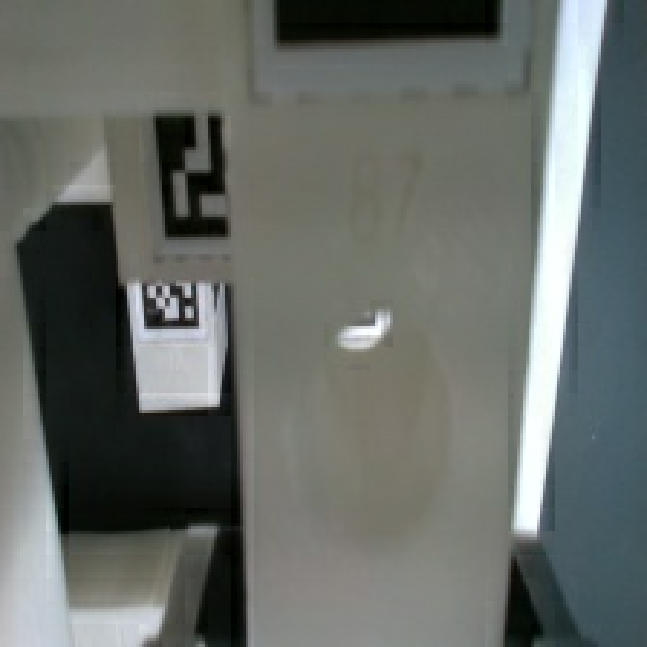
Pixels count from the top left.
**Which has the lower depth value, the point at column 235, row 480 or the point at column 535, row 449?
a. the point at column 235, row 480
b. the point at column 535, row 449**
b. the point at column 535, row 449

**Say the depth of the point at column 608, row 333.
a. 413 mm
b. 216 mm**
b. 216 mm

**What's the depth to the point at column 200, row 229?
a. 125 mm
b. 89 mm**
b. 89 mm

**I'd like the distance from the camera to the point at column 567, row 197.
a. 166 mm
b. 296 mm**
a. 166 mm

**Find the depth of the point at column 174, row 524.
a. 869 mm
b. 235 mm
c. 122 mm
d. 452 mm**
b. 235 mm

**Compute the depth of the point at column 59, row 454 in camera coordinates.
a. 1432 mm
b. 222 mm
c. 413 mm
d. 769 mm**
b. 222 mm

